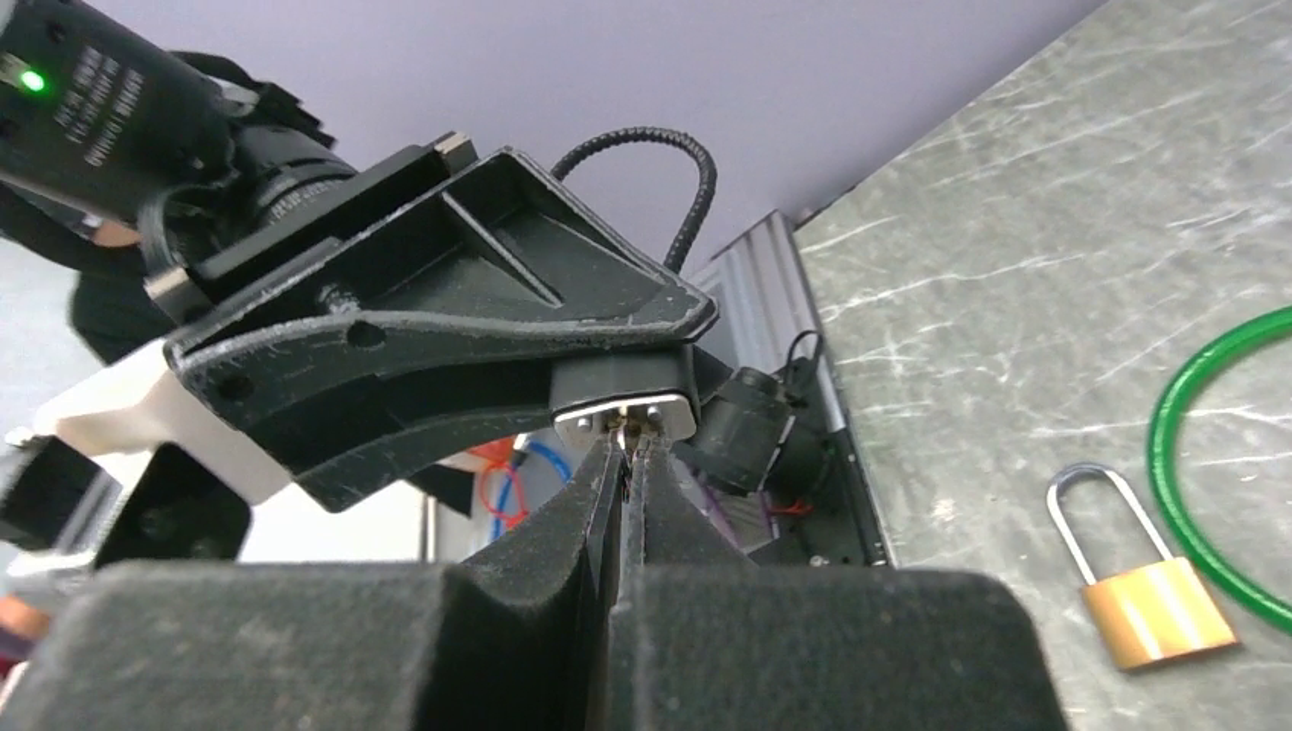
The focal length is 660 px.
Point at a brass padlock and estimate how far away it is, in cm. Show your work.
Position in the image: (1155, 612)
Edges: (1083, 597), (1166, 546)
Span in the image = √((1166 - 1083)² + (597 - 546)²) = 97 px
Physical span ≈ 5.2 cm
Distance from the camera = focal length × physical span / span in the image = 660 × 5.2 / 97 = 35.4 cm
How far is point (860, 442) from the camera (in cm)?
53.6
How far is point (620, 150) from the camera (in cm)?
64.9
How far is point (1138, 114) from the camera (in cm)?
47.2
